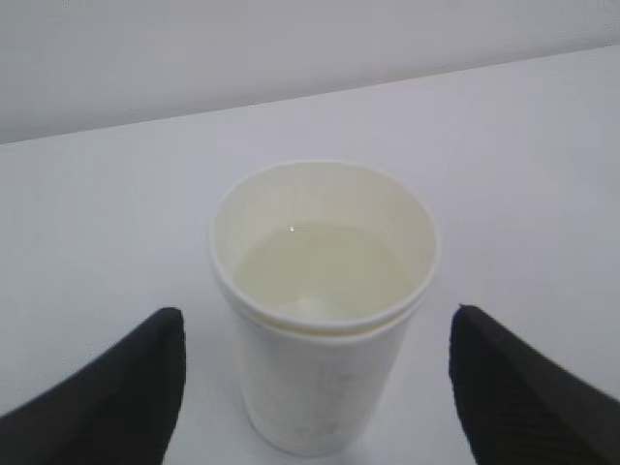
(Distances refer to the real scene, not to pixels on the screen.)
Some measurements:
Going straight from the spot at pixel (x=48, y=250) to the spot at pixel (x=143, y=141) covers 12.0 centimeters.
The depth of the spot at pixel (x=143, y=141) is 34.3 centimeters.
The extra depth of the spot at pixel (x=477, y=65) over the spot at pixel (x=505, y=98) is 6.9 centimeters.
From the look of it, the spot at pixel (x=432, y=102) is 42.4 centimeters from the camera.
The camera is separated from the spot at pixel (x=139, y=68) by 35.6 centimeters.
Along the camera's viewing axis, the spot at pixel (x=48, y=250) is 24.8 centimeters out.
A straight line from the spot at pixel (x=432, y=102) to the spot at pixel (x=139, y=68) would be 24.4 centimeters long.
